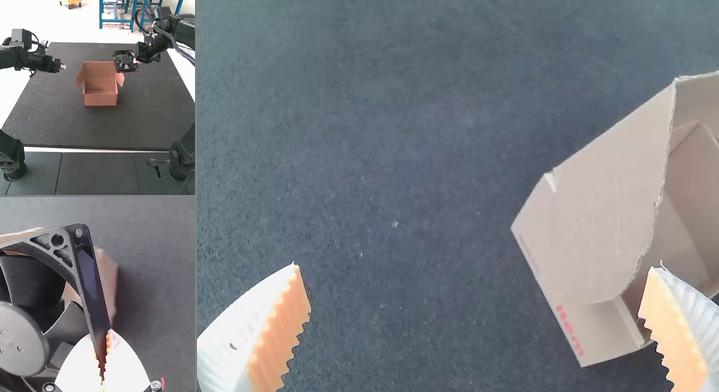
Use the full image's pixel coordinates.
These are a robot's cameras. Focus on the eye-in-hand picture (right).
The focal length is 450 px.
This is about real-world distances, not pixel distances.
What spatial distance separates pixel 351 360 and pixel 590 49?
1.378 ft

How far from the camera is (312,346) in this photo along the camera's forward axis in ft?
0.95

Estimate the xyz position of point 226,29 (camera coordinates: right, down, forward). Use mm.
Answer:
(-296, -205, 408)

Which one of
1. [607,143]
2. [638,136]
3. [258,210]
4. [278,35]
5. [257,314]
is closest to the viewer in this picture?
[257,314]

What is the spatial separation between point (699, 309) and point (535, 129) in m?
0.33

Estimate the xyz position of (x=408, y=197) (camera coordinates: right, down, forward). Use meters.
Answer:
(-0.056, -0.006, 0.359)

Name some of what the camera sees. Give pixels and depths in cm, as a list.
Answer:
- mat (359, 121): 38.3 cm
- box (605, 237): 22.8 cm

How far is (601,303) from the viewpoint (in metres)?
0.27

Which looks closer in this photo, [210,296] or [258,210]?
[210,296]

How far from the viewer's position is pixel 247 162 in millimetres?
342

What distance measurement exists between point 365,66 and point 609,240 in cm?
30.3

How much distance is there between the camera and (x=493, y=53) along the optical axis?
455mm

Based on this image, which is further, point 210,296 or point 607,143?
point 210,296

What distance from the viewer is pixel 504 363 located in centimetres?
31.4

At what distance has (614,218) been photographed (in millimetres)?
217

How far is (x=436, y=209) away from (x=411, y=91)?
12.4cm

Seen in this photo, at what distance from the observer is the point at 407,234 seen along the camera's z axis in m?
0.34

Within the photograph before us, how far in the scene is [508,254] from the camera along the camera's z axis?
35.4 centimetres
